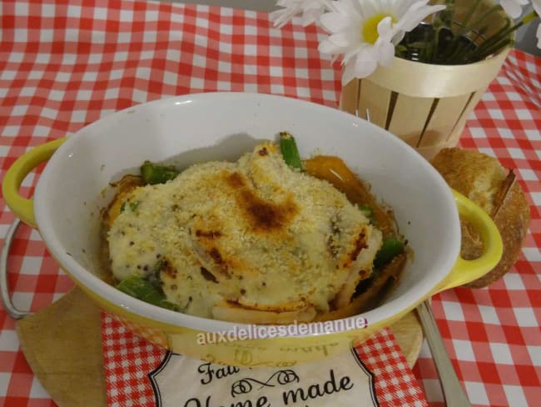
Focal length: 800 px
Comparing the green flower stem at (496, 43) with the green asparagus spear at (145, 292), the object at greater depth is the green flower stem.
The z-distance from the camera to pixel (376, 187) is 0.43 metres.
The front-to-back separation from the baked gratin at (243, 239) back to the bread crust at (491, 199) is 0.07 metres.
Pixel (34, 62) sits 0.63 metres from the camera.
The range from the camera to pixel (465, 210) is 0.39 metres.
